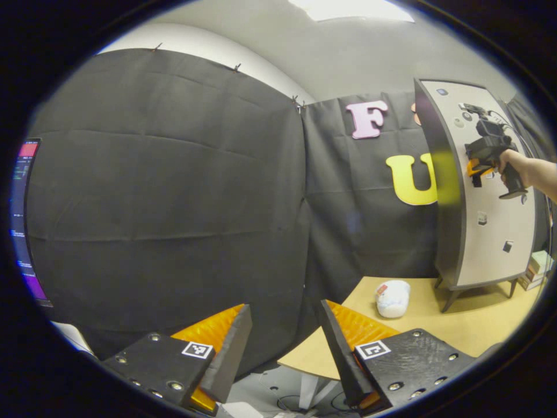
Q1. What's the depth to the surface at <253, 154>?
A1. about 91.4 centimetres

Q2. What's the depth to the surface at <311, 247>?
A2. about 115.1 centimetres

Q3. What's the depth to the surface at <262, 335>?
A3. about 79.4 centimetres

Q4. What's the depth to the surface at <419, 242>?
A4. about 79.0 centimetres

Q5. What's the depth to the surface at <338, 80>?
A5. about 218.6 centimetres

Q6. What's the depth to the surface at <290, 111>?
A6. about 123.9 centimetres

